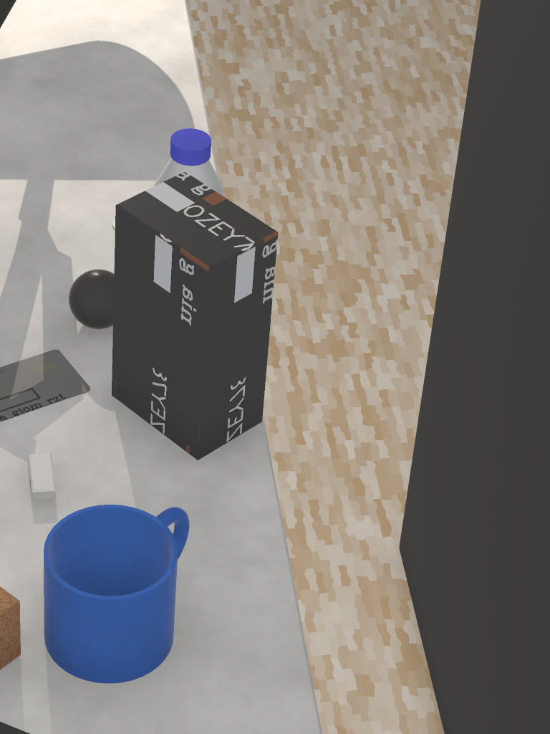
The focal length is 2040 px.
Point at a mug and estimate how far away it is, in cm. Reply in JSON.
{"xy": [112, 568], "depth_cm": 133.2}
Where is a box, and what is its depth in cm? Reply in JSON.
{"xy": [192, 312], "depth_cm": 137.5}
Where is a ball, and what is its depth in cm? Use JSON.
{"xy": [93, 299], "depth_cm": 152.5}
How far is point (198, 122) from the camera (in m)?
1.786
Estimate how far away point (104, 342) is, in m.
1.543
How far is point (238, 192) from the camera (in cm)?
333.9
